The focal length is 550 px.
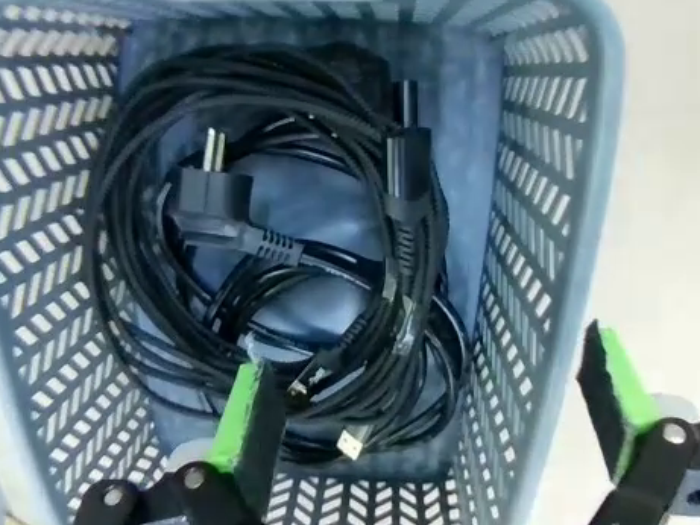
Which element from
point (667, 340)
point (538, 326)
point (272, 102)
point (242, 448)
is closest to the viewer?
point (242, 448)

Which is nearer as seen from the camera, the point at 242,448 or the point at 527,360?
the point at 242,448

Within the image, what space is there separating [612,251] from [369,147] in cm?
15.8

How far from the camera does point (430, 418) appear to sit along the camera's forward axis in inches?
12.13

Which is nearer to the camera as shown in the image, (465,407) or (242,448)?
(242,448)

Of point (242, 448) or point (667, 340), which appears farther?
point (667, 340)

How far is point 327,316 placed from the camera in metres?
0.31

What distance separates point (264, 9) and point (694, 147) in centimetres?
23.6

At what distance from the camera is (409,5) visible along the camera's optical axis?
18.9 cm

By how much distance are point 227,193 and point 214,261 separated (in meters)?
0.08

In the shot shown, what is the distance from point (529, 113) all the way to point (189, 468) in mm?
181

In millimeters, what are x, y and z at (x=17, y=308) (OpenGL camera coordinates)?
(-143, -22, -208)

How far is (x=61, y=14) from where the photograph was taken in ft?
0.62

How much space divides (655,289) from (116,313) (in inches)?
12.26

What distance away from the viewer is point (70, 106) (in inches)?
9.01

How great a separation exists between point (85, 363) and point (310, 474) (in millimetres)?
171

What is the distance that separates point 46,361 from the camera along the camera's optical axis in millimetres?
230

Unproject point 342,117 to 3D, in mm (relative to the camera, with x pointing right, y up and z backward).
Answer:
(-3, 59, -219)

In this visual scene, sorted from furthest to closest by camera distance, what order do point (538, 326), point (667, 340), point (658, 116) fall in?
point (667, 340) → point (658, 116) → point (538, 326)

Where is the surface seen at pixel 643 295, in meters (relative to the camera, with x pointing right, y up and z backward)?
(0.172, -0.021, -0.293)

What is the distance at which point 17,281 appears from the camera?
0.678ft

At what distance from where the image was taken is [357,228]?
0.947 ft

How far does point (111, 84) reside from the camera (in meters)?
0.26
